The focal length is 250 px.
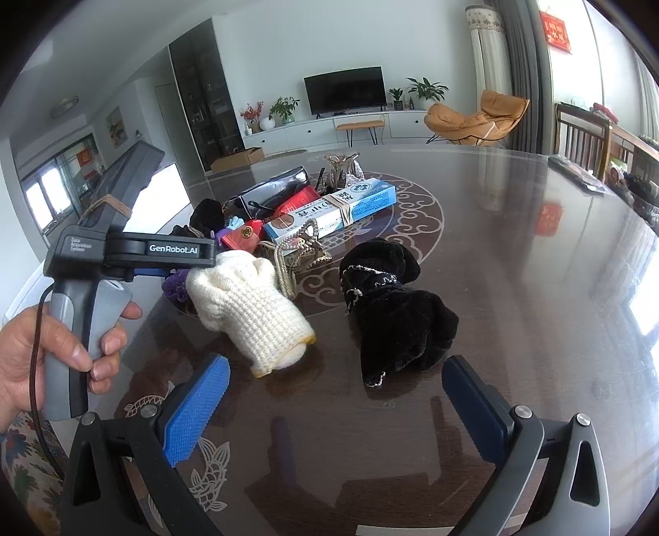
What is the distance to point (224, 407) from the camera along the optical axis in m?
0.134

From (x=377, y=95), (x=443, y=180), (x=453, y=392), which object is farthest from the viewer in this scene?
(x=377, y=95)

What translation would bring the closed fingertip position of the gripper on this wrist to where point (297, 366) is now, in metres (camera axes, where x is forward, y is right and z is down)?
(0.022, -0.024, 0.015)

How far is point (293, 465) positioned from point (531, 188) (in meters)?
0.441

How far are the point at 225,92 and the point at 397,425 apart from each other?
362.7 centimetres

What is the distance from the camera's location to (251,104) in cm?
250.7

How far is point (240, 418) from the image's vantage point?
0.128 meters

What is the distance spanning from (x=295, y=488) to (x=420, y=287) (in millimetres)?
156

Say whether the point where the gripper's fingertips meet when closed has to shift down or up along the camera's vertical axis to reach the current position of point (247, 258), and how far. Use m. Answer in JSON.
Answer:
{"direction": "up", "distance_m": 0.054}

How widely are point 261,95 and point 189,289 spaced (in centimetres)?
334.1

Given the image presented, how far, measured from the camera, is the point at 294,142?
2.648 m

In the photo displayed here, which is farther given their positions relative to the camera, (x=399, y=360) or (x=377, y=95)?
(x=377, y=95)

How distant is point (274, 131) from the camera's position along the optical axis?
8.512 ft

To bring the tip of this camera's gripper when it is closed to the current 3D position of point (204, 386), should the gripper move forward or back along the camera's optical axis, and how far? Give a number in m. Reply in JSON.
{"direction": "back", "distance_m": 0.047}

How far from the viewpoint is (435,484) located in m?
0.085

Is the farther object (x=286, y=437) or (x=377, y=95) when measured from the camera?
(x=377, y=95)

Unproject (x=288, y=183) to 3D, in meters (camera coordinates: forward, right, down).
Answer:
(0.314, -0.060, -0.132)

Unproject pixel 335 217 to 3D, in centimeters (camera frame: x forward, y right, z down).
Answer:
(24.6, 0.1, -6.5)

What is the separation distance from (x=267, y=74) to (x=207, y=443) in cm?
342.4

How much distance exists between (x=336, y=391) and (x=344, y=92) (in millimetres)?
3037

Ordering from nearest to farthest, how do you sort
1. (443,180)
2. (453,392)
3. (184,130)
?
(453,392)
(443,180)
(184,130)

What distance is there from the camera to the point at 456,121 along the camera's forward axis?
5.184 feet

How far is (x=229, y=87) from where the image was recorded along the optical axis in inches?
87.95

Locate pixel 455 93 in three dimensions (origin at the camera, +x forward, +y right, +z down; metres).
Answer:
(1.951, 1.316, -2.058)

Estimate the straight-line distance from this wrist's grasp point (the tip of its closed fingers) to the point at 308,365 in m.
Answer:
0.030

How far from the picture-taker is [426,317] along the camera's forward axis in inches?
4.53

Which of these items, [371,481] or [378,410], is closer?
[371,481]
